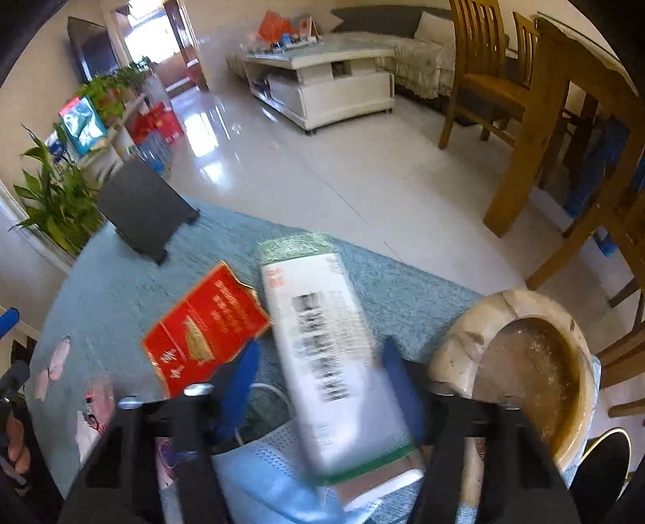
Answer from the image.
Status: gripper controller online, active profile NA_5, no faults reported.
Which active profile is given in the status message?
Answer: NA_5
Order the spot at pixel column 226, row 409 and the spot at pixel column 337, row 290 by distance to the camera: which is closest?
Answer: The spot at pixel column 226, row 409
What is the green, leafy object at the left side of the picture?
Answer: A plant
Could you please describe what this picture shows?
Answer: The picture shows a gripper holding a white and green box above a blue cloth-covered table with various items on it, in a room with a shiny tiled floor, wooden chairs and potted plants.
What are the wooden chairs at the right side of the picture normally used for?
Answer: Sitting on
